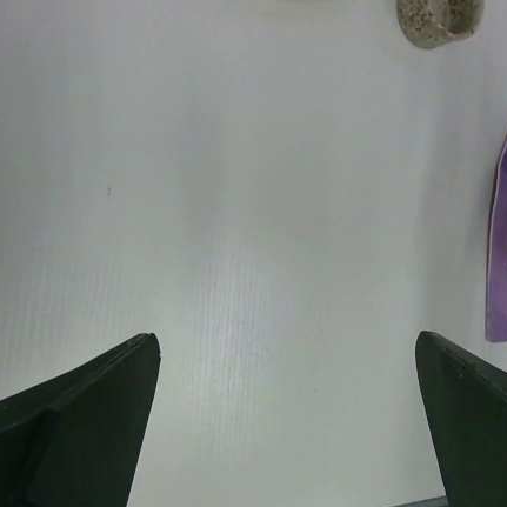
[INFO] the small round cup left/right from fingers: right: 12.6 centimeters
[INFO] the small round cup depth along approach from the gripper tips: 34.8 centimeters
